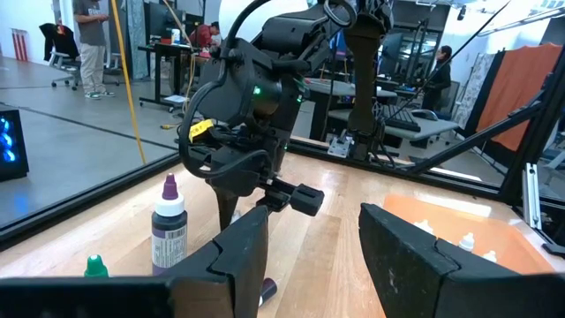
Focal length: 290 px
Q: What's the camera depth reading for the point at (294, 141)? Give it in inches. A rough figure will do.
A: 33
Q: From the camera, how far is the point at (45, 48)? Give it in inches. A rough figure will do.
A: 184
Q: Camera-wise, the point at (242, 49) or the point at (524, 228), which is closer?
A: point at (242, 49)
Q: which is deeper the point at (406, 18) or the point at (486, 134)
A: point at (406, 18)
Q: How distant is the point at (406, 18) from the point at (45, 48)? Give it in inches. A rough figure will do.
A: 226
